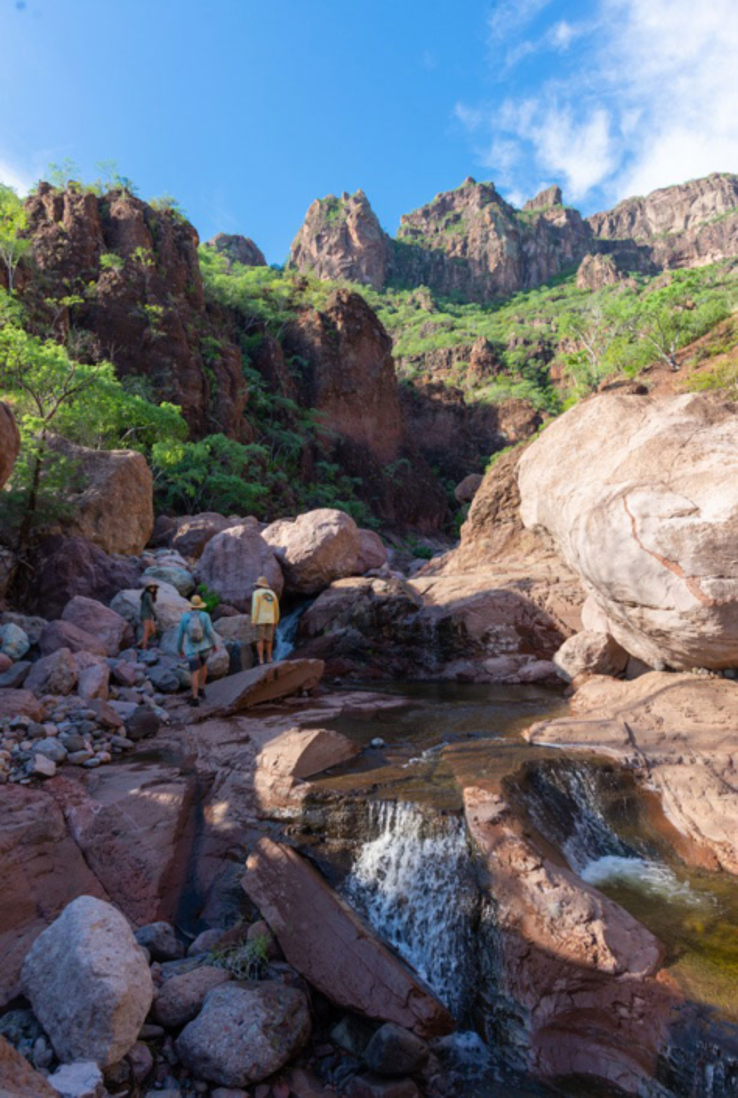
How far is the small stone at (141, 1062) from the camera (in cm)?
336.7
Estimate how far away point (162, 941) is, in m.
4.270
